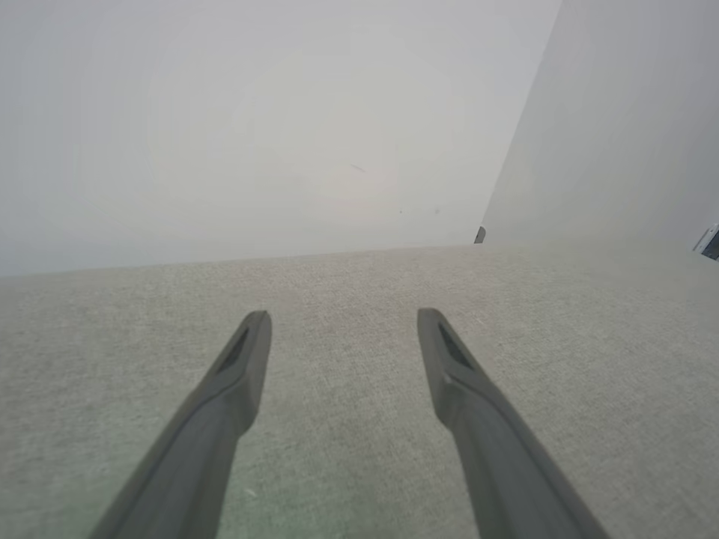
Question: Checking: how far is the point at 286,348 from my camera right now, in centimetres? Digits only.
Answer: 20.0

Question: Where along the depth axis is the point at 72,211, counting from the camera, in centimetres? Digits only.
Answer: 35.9

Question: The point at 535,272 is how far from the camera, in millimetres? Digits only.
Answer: 313

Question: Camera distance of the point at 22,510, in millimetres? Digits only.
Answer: 119

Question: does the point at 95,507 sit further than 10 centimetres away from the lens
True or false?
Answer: true

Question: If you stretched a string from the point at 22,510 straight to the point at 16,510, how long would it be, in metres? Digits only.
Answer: 0.002

